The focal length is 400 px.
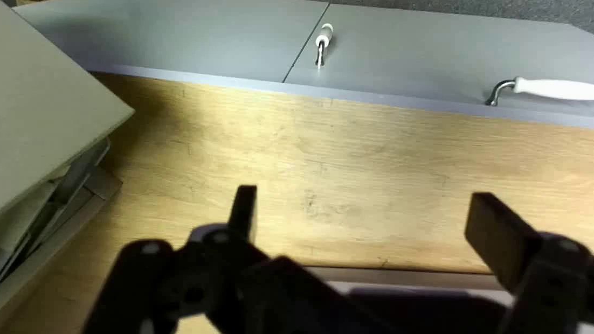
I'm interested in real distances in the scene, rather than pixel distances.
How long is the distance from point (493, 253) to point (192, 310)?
10.4 cm

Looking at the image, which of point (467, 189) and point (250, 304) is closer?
point (250, 304)

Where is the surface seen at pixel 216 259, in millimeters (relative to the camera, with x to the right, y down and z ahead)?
(-22, 25, 106)

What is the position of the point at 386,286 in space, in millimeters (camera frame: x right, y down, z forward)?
(83, 112, 373)

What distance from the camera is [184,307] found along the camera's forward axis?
112 millimetres

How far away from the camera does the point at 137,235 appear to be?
0.393m

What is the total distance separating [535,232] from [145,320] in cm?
11.9

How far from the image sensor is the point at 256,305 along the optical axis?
3.60 inches

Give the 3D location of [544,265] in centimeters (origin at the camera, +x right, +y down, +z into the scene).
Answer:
(6.1, 2.4, 10.0)

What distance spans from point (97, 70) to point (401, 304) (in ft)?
1.030

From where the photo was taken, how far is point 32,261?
0.281m

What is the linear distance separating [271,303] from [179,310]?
0.040m

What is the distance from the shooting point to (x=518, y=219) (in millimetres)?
134

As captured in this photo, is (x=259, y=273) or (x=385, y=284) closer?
(x=259, y=273)

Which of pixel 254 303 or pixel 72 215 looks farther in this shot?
pixel 72 215

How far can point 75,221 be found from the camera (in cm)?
31.3

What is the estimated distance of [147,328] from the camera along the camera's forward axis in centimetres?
8.1

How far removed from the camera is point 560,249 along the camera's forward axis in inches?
4.54

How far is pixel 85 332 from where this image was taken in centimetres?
7.8
